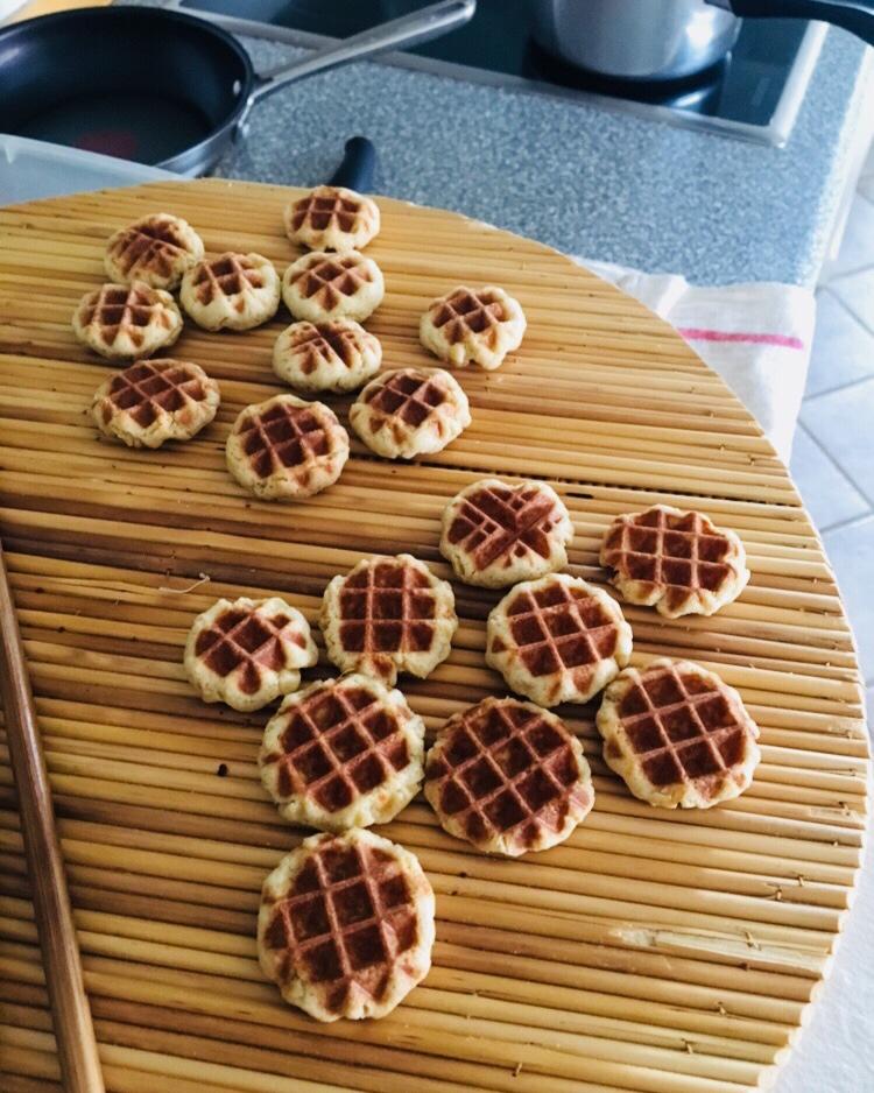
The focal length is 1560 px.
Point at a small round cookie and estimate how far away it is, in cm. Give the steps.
Pixel: (346, 926)
Edges: (323, 1020), (369, 831)
Size in the image = √((369 − 323)² + (1020 − 831)²) = 195 px
Actual size ≈ 7.0 cm
Depth = focal length × actual size ÷ size in the image = 1560 × 7.0 ÷ 195 = 56.0 cm
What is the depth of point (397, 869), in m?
0.571
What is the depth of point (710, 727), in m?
0.599
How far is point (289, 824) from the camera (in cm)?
59.1
